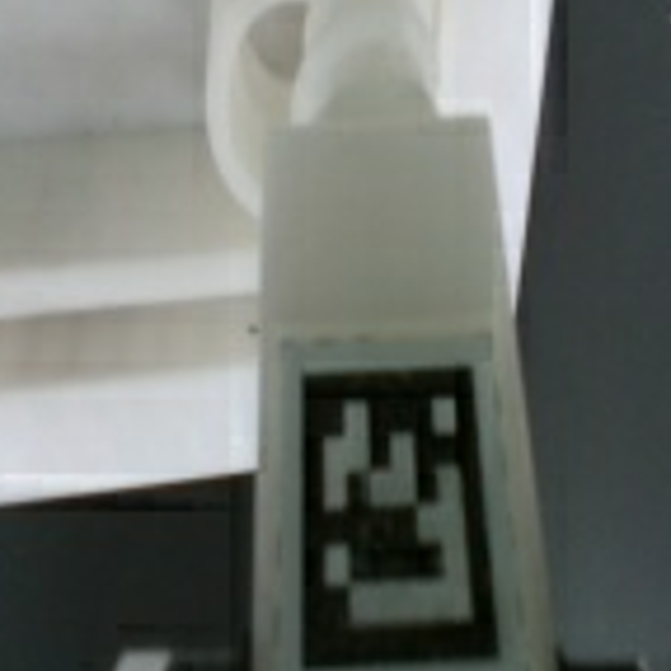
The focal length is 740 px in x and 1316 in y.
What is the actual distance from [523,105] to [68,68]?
0.318ft

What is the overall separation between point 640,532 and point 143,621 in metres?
0.166

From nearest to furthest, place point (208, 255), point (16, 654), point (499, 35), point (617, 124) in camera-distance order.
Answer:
point (499, 35) → point (208, 255) → point (617, 124) → point (16, 654)

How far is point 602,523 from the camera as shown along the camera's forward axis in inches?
9.59

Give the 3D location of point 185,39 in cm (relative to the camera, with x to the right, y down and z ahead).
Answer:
(-3.3, -3.6, 16.2)

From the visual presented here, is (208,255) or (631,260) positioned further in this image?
(631,260)

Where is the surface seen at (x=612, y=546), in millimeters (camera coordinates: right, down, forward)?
(93, 40, 249)

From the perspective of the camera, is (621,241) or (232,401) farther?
(621,241)

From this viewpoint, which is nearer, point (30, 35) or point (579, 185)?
point (30, 35)

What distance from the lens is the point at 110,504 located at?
0.736 feet

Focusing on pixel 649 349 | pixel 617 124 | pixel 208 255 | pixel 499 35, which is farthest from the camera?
pixel 649 349

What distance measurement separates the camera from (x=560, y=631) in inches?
10.50

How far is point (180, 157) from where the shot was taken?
167mm

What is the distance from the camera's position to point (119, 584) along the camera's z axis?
0.785ft

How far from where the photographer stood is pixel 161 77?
165mm

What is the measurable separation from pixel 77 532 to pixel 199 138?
0.316ft

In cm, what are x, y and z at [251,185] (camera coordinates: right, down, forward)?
(-1.7, -1.7, 14.6)

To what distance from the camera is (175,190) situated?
16.2 centimetres

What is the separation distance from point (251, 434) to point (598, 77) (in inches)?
3.74

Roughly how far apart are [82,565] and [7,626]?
0.031 meters

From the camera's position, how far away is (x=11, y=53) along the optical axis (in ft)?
0.526

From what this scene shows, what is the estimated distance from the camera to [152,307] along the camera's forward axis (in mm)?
168

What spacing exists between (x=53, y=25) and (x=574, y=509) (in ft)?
0.570
